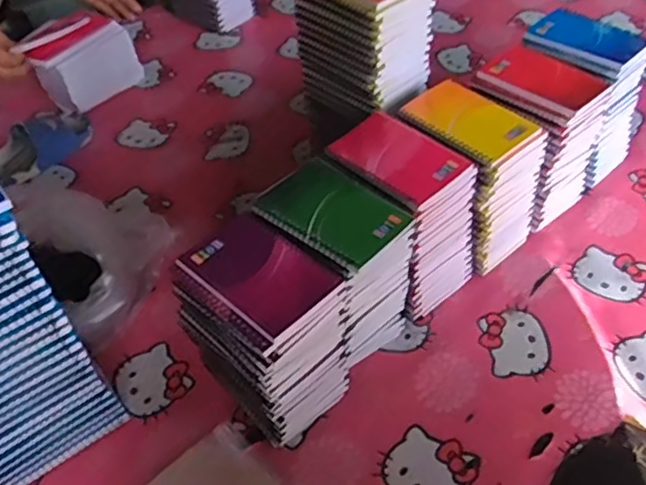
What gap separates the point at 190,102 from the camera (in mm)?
1074

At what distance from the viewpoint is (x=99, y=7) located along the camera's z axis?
108.5 centimetres

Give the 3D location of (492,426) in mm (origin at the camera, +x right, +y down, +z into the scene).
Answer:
(164, 177, 634)

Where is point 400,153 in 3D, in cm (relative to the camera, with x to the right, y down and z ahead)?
(7.8, -9.0, 65.5)

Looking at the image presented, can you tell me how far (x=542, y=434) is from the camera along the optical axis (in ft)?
2.04

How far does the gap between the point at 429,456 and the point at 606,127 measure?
0.46 meters

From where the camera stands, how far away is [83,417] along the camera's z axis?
645 millimetres

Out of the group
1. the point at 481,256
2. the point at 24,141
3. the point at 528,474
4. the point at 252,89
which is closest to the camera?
the point at 528,474

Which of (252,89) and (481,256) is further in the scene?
(252,89)

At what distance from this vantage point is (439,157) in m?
0.65

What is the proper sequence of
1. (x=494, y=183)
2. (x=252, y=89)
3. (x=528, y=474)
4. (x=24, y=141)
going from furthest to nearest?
(x=252, y=89) > (x=24, y=141) > (x=494, y=183) > (x=528, y=474)

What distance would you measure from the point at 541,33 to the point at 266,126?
424 mm

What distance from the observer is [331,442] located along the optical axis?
641 millimetres

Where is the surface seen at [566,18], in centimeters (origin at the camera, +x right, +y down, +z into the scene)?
(31.2, -28.6, 81.8)

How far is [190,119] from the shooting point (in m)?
1.04

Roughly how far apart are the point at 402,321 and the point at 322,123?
0.28m

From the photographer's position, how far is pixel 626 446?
24.11 inches

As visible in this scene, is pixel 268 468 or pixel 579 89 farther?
pixel 579 89

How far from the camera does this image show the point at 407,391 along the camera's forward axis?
26.26 inches

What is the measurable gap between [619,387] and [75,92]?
0.88 m

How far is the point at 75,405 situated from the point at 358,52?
0.45 metres

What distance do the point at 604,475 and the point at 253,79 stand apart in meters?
0.80

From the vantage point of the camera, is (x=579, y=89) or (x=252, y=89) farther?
(x=252, y=89)
